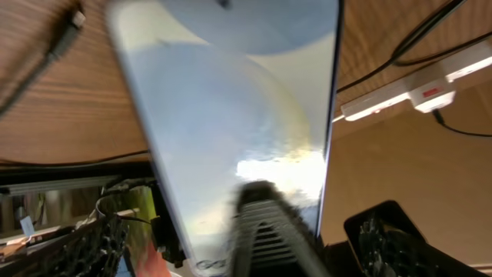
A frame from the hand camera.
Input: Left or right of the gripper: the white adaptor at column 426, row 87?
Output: right
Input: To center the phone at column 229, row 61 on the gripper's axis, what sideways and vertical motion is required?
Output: left: 0.005 metres, up: 0.059 metres
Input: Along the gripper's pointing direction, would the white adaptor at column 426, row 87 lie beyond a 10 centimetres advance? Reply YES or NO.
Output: YES
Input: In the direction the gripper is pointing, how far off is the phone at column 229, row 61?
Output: roughly 0.015 metres
